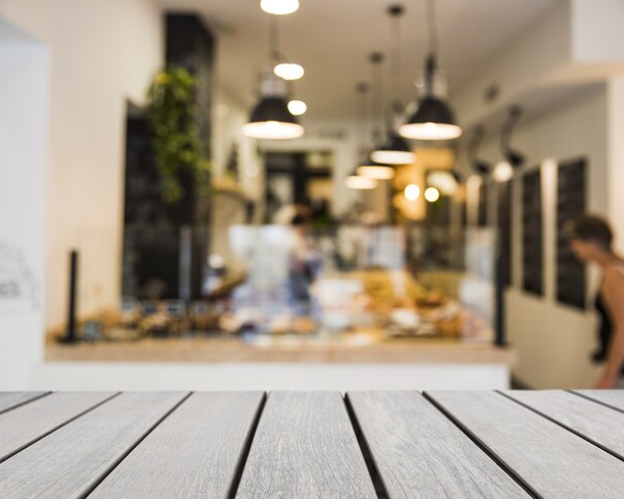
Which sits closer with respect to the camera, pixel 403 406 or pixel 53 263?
pixel 403 406

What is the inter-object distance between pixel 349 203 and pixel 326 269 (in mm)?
6439

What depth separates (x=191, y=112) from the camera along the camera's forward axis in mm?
4431

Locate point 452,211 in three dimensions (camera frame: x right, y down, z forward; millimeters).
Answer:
(1842, -502, 9022)

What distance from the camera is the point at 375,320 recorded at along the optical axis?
12.1 ft

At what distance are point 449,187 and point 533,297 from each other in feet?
10.5

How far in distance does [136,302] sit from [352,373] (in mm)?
1172

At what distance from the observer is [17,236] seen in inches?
119

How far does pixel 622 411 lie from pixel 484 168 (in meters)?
5.82

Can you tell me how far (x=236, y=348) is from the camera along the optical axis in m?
3.33

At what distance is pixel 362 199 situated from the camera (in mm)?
10924

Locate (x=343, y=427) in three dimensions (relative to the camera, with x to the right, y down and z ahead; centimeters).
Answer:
(5, 26, 102)

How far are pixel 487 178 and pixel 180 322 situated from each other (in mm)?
4702

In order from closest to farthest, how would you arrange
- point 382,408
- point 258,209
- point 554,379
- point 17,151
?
point 382,408 < point 17,151 < point 554,379 < point 258,209

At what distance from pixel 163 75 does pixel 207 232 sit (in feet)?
3.73

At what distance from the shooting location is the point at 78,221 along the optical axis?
3439 mm

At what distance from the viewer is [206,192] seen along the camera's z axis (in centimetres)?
480

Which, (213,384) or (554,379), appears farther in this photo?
(554,379)

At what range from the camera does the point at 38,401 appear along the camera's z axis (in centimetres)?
117

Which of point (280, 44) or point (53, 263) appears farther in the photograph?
point (280, 44)

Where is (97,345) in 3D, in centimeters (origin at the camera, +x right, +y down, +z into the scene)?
(-102, 45, 328)

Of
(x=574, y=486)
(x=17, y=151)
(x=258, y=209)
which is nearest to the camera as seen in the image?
(x=574, y=486)

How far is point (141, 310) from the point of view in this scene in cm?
349
